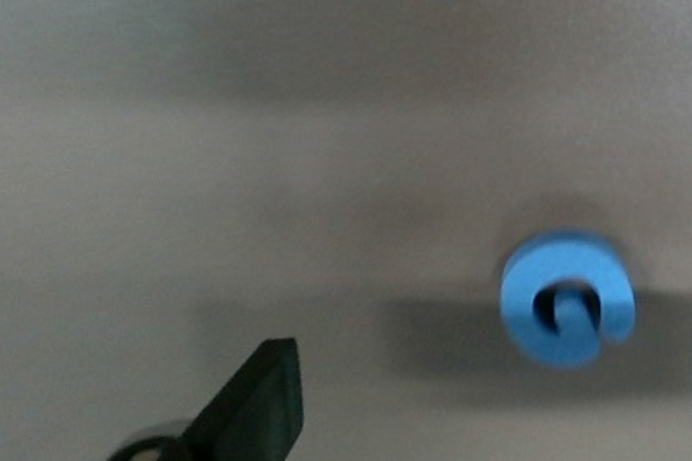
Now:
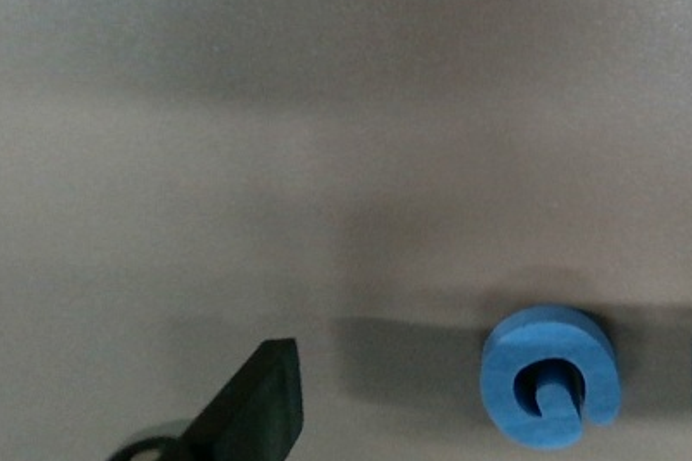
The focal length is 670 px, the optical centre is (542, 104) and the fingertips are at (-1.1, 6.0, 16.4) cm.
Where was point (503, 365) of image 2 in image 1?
[521, 287]
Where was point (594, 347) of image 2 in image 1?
[606, 263]
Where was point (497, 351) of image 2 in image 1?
[515, 274]
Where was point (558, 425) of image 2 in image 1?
[576, 341]
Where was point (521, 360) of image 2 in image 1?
[538, 280]
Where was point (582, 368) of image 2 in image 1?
[596, 284]
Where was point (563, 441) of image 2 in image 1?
[583, 355]
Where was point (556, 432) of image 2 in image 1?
[575, 348]
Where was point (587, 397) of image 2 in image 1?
[603, 313]
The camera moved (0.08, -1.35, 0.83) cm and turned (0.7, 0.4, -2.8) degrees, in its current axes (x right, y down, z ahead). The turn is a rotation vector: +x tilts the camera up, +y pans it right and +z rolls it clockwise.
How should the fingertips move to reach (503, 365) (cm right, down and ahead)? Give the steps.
Match in image 1: (521, 287)
Lens distortion: small
Corrected for the turn = (521, 287) rotated by (-0.7, -0.4, 2.8) degrees = (507, 295)
Shift in y = 295 - 365 = -70 px
Pixels from centre = 295 - 104 = 191 px
Depth = (focal length × move down - pixels from centre × move ahead) / shift = (670 × (-1.35) - 191 × 0.83) / (-70) = (-904.5 - 158.53) / (-70) = -1063.03 / (-70) = 15.2 cm
Right of the camera = (x - centre x) × depth / focal length = (503 - 542) × 15.2 / 670 = -0.9 cm
Down from the camera = (y - centre y) × depth / focal length = (365 - 104) × 15.2 / 670 = 5.9 cm
From the fingertips = (right, down, depth) - fingertips = (-0.9, 5.9, 15.2) - (-1.1, 6.0, 16.4) = (0.2, -0.1, -1.2) cm
Between the fingers? yes
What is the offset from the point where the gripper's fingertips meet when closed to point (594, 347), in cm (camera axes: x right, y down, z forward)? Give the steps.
Match in image 1: (606, 263)
Lens distortion: small
Corrected for the turn = (606, 263) rotated by (-0.7, -0.4, 2.8) degrees = (593, 274)
Shift in y = 274 - 347 = -73 px
Pixels from centre = 274 - 104 = 170 px
Depth = (focal length × move down - pixels from centre × move ahead) / shift = (670 × (-1.35) - 170 × 0.83) / (-73) = (-904.5 - 141.1) / (-73) = -1045.6 / (-73) = 14.3 cm
Right of the camera = (x - centre x) × depth / focal length = (594 - 542) × 14.3 / 670 = 1.1 cm
Down from the camera = (y - centre y) × depth / focal length = (347 - 104) × 14.3 / 670 = 5.2 cm
From the fingertips = (right, down, depth) - fingertips = (1.1, 5.2, 14.3) - (-1.1, 6.0, 16.4) = (2.2, -0.8, -2.1) cm
Between the fingers? maybe
